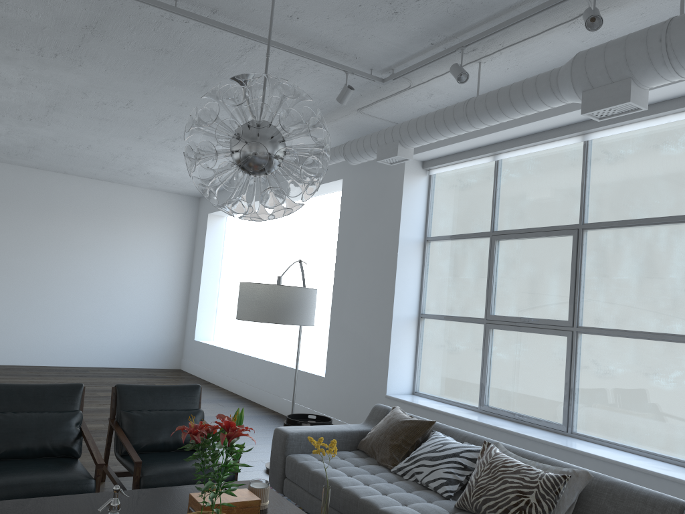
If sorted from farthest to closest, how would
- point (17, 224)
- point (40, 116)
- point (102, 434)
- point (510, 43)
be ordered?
1. point (17, 224)
2. point (40, 116)
3. point (102, 434)
4. point (510, 43)

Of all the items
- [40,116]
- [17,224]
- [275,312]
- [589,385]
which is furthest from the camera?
[589,385]

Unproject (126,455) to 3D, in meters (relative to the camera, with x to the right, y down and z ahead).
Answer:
(-1.45, 1.33, 3.99)

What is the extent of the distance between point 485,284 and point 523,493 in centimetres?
1295

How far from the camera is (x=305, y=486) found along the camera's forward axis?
3.60 meters

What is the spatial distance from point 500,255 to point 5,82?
12573 millimetres

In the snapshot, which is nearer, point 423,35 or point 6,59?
point 423,35

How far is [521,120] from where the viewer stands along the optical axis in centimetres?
467

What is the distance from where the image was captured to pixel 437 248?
14.7 meters

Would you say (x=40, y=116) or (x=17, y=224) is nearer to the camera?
(x=40, y=116)

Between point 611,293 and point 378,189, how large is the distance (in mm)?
13355

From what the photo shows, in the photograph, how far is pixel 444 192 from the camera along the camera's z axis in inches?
621

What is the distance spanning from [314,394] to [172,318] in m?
5.00

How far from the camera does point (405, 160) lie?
5.00 meters

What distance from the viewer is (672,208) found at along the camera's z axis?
59.9 feet

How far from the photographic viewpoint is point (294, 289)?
3102 millimetres

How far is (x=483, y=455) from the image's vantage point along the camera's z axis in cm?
314

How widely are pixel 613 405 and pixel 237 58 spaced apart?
15.7 meters

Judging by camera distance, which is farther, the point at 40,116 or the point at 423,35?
the point at 40,116

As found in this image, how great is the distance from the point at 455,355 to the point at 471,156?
987 centimetres

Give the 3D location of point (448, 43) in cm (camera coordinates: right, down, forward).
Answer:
(72, -145, 403)

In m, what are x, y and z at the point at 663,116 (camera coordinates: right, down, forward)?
(2.17, -0.95, 4.00)

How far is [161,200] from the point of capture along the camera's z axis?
1090 centimetres
